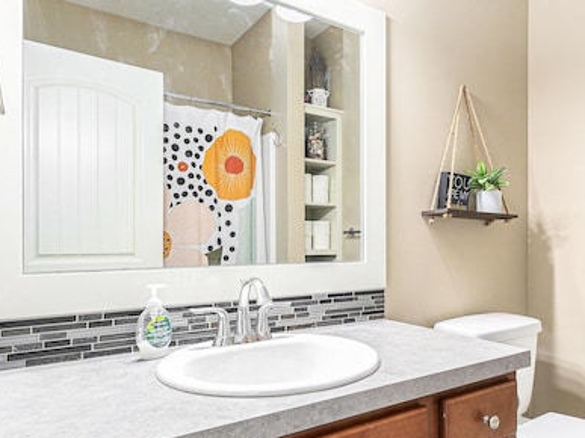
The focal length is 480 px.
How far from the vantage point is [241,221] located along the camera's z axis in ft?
4.39

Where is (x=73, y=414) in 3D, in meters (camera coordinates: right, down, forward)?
(-0.33, 0.31, 0.78)

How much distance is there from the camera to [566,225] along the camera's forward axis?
184cm

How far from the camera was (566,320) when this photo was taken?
1.81m

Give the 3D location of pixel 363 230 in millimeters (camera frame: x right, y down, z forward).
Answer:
(235, 38, 1530)

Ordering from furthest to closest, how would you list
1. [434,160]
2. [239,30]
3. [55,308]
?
[434,160] → [239,30] → [55,308]

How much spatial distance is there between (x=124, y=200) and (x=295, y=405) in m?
0.70

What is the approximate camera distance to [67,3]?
118 centimetres

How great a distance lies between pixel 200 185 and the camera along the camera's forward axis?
4.24 ft

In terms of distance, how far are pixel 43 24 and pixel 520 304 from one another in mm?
1881

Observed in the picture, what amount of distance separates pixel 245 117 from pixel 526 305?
1.46 metres

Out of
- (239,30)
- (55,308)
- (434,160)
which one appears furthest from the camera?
(434,160)

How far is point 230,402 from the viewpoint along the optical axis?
79 centimetres

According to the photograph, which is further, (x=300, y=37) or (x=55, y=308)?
(x=300, y=37)

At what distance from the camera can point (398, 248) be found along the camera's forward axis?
161cm

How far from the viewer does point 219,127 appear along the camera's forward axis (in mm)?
1326

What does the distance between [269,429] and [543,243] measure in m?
1.66

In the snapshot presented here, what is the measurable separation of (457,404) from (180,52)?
1.07m

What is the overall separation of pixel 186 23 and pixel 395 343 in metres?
0.98

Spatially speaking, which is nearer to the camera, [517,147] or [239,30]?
[239,30]

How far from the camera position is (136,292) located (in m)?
1.19

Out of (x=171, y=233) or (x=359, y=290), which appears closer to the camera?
(x=171, y=233)

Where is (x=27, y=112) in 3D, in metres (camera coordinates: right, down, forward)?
(-0.54, -0.22, 1.12)
